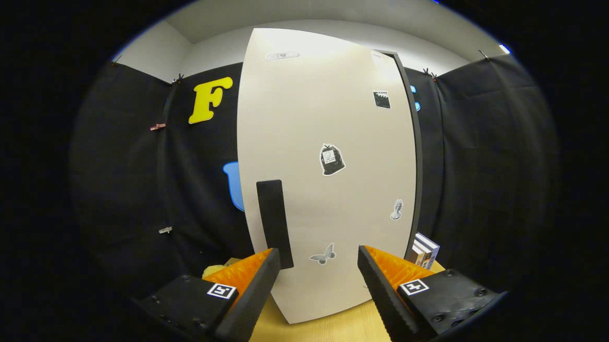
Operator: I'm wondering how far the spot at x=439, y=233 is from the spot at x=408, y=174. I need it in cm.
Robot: 105.0 cm or so.
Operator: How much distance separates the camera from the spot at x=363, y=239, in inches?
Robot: Somewhere near 11.7 in.
